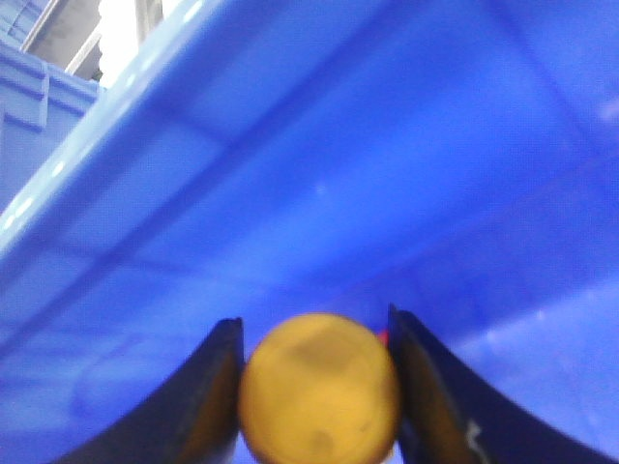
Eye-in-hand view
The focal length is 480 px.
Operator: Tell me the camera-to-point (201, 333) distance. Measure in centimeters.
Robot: approximately 25.8 centimetres
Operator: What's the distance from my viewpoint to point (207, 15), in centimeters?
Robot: approximately 10.5 centimetres
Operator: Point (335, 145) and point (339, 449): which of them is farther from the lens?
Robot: point (335, 145)
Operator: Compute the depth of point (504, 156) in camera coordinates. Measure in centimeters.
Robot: approximately 17.6 centimetres
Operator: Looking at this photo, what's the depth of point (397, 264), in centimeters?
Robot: approximately 23.7 centimetres
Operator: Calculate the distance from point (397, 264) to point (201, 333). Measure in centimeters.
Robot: approximately 11.1 centimetres
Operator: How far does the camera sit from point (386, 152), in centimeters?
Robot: approximately 15.7 centimetres
